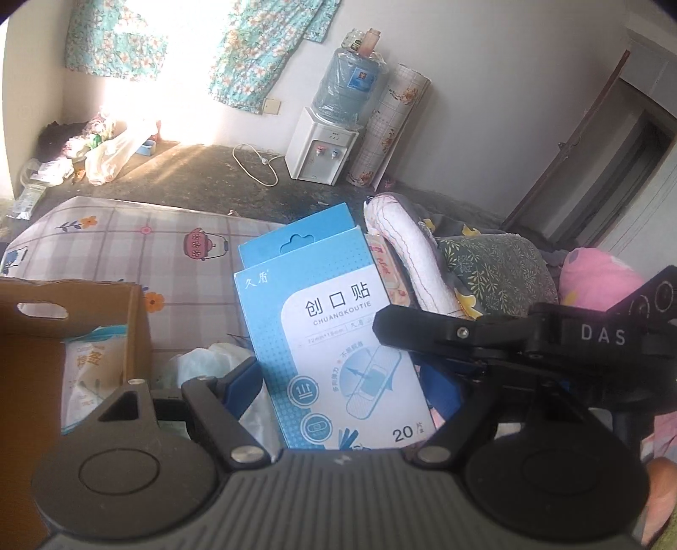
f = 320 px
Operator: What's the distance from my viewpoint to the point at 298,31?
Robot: 117.9 cm.
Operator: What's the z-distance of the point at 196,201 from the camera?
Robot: 122.9 cm.
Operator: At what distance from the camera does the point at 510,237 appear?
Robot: 75.7 cm.
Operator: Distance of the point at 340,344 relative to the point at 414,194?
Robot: 211.9 cm.
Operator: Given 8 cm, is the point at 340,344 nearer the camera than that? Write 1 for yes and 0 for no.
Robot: 0
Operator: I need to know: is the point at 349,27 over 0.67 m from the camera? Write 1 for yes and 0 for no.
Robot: 1
